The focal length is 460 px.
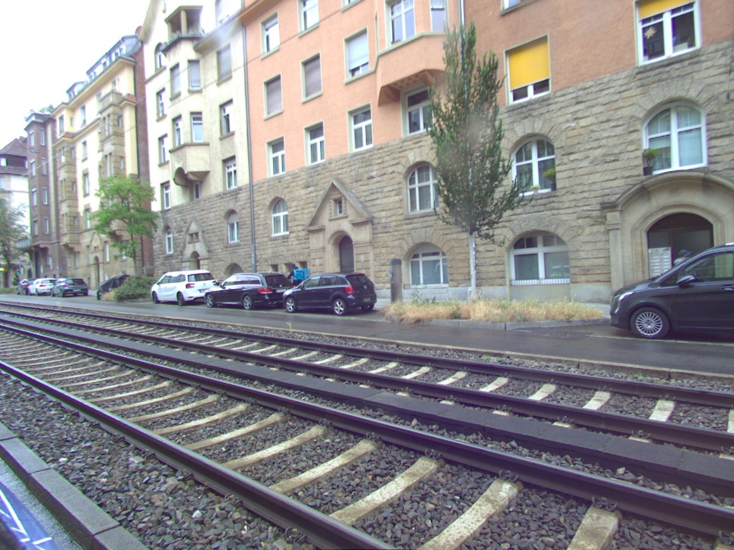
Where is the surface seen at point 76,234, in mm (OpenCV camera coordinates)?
(-28594, -3891, 45092)

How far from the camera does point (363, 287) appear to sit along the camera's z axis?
15.7 meters

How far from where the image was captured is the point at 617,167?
13.9m

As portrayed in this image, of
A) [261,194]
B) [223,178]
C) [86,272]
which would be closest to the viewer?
[261,194]

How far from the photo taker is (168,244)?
3417 cm

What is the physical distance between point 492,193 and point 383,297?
8.12 meters

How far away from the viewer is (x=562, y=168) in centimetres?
1497

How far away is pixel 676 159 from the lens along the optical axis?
520 inches

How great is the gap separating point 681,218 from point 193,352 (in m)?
13.7

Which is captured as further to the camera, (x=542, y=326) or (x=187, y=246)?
(x=187, y=246)

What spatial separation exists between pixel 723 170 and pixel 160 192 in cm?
3308

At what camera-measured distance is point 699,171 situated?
1228 centimetres

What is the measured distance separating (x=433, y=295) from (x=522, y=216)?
4611mm

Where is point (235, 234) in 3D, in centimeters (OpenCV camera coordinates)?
(-801, -238, 2792)

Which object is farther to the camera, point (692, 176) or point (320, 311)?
point (320, 311)

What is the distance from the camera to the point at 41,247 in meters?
50.7

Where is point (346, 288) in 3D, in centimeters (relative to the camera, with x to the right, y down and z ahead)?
(-70, 44, 1540)

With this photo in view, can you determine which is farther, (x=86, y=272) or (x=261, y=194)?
(x=86, y=272)

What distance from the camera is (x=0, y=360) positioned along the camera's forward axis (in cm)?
939

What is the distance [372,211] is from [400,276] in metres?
4.66

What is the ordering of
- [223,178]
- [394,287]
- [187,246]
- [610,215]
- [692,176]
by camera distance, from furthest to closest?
[187,246] → [223,178] → [394,287] → [610,215] → [692,176]

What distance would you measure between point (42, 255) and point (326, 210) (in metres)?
47.5

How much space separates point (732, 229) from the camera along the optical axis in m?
12.2
